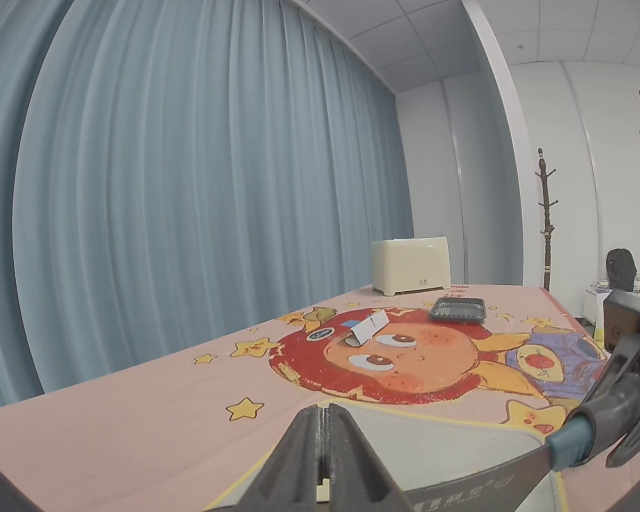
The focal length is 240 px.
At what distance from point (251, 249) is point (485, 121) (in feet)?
9.422

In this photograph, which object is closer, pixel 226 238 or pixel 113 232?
pixel 113 232

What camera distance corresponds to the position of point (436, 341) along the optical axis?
32.2 cm

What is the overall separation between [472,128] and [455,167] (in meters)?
0.504

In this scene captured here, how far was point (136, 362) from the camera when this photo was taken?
66.0 centimetres

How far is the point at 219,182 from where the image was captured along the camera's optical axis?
0.956 metres

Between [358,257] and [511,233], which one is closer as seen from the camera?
[358,257]

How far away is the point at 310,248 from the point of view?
137.7 centimetres

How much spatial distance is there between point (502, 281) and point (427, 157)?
5.495 ft

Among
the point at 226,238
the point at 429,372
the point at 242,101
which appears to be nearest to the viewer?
the point at 429,372

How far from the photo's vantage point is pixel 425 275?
2.224ft

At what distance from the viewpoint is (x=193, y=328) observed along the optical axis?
83.1 cm

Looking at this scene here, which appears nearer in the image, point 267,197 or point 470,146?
point 267,197

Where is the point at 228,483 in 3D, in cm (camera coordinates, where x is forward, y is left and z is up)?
(11.0, 6.1, -14.8)

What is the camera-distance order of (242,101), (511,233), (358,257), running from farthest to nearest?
1. (511,233)
2. (358,257)
3. (242,101)

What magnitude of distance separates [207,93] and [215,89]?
0.055 meters

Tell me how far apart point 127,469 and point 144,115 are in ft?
3.356

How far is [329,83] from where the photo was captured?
1.664 m

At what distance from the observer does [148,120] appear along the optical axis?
0.720m

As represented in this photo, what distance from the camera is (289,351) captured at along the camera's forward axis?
339mm

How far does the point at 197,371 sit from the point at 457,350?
14.02 inches

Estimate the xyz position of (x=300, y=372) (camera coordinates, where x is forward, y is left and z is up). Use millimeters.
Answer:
(274, 23, -142)

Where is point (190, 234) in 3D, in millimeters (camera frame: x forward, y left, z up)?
(841, 484, 90)
